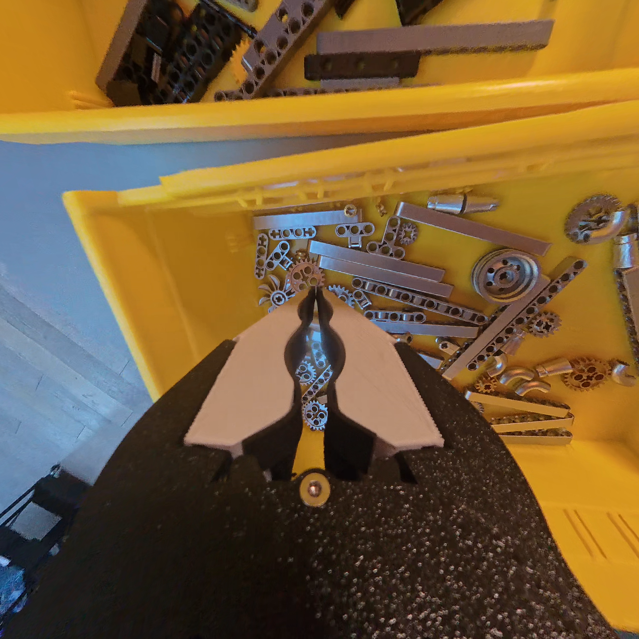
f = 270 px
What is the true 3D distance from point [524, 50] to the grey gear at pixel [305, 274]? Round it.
The direct distance between point [524, 50] and the grey gear at pixel [305, 274] works out to 15 cm.
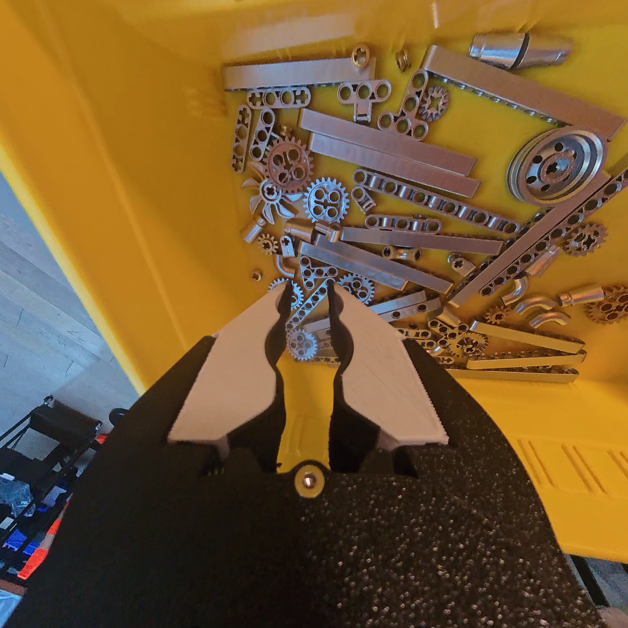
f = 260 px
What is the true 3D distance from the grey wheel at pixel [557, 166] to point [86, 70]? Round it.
The direct distance between the grey wheel at pixel [557, 166] and point [86, 70] works out to 18 cm.
